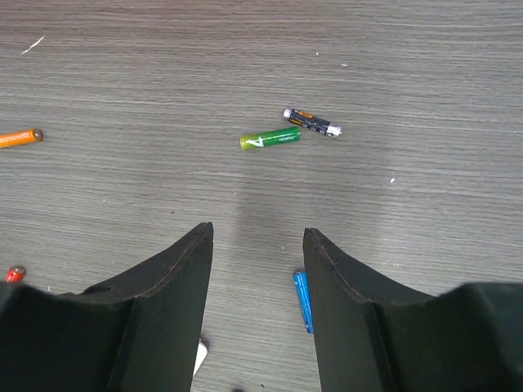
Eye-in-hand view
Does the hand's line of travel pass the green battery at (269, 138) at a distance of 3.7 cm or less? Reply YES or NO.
YES
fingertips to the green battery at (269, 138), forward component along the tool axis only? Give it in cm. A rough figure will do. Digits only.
10
